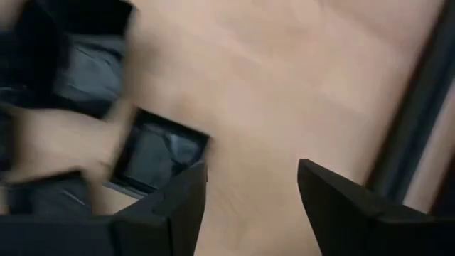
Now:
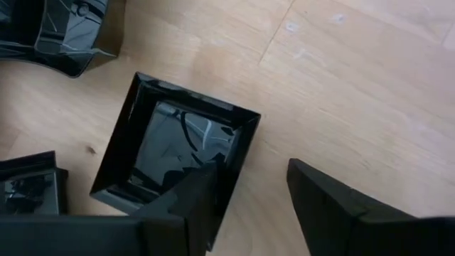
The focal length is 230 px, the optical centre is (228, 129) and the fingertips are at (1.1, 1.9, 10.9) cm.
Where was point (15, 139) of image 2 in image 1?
[43, 159]
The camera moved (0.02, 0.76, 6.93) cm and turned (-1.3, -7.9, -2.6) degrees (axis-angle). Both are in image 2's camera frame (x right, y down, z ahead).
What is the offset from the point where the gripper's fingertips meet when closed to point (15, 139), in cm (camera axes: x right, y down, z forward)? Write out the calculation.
In image 1: (43, 159)
Lens distortion: small
Corrected for the turn = (43, 159) rotated by (1.3, 7.9, 2.6) degrees = (90, 144)
Parallax in x = 90 - 15 = 75 px
Pixels from centre = 90 - 228 = -138 px
Depth = (focal length * move right - pixels from centre * move ahead) / parallax = (230 * 0.02 - (-138) * 6.93) / 75 = (4.6 - (-956.34)) / 75 = 960.94 / 75 = 12.8 cm
Right of the camera: about -12.0 cm
Down from the camera: about 0.6 cm
Offset = (right, down, depth) - fingertips = (-12.0, 0.6, 12.8) - (1.1, 1.9, 10.9) = (-13.1, -1.3, 1.9) cm
Is that point where the fingertips would close? no
